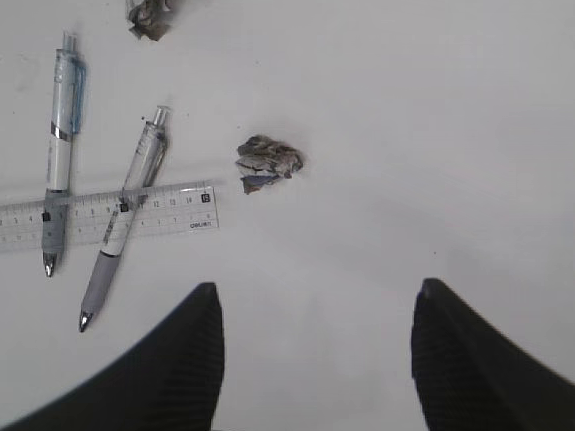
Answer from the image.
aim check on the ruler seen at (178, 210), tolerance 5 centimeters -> No.
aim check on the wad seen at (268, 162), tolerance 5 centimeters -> Yes.
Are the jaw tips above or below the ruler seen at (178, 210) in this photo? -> Below.
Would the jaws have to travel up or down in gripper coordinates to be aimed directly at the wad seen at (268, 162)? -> Down.
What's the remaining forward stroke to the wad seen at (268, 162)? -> 15.7 centimeters.
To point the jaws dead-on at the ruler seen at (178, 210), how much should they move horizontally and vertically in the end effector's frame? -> 7.8 centimeters to the left, 5.7 centimeters down.
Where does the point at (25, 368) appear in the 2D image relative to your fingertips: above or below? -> Below.
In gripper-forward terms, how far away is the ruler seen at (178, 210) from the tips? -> 16.4 centimeters.
